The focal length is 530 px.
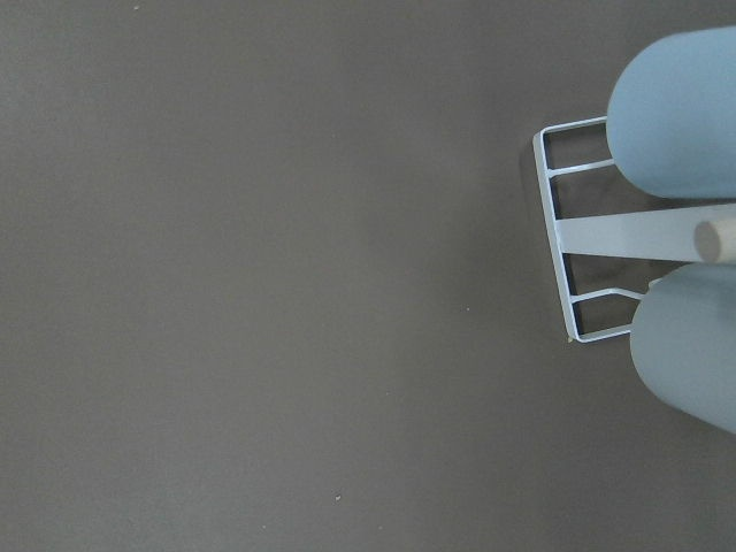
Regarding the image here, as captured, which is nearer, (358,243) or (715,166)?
(715,166)

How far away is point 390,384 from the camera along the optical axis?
338 mm

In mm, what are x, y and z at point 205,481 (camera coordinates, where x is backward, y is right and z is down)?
(-340, -104, 129)

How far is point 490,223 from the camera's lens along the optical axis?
0.332 metres

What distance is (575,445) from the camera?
1.126ft

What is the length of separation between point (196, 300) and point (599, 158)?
0.265 meters

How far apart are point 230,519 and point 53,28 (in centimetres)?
32.1

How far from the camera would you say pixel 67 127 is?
32.2cm

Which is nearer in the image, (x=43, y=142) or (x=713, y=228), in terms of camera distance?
(x=713, y=228)

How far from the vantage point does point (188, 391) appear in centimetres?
33.6

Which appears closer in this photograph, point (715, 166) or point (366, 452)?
point (715, 166)

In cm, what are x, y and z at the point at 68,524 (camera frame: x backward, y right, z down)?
(-34.0, -19.2, 15.7)

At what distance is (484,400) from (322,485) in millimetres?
117

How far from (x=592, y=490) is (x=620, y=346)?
9.5 centimetres

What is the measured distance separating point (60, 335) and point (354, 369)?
0.184 m

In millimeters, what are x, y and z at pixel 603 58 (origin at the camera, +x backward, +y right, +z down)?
(-326, 143, -135)

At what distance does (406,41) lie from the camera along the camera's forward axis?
0.323 metres

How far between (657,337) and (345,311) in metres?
0.172

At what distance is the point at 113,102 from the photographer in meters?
0.322

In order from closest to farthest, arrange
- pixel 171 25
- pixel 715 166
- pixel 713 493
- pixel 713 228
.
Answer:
1. pixel 713 228
2. pixel 715 166
3. pixel 171 25
4. pixel 713 493

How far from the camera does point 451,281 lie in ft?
1.096

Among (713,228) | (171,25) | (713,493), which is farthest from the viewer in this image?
(713,493)

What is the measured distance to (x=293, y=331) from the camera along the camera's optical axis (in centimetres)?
33.4
